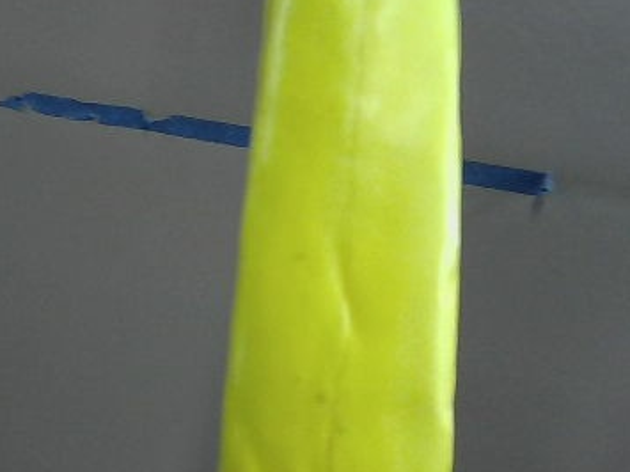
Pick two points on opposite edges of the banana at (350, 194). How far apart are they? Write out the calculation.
True size ≈ 2.9 cm
Endpoints: (248, 190), (459, 199)
Size in the image = √((459 − 248)² + (199 − 190)²) = 211 px
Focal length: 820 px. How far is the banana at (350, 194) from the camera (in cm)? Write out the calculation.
Depth = focal length × true size ÷ size in the image = 820 × 2.9 ÷ 211 = 11.3 cm
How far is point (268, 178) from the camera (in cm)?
11.5
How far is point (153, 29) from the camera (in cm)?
39.8
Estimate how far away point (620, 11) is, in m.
0.341
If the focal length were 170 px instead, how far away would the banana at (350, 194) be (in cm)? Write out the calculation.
Depth = focal length × true size ÷ size in the image = 170 × 2.9 ÷ 211 = 2.3 cm
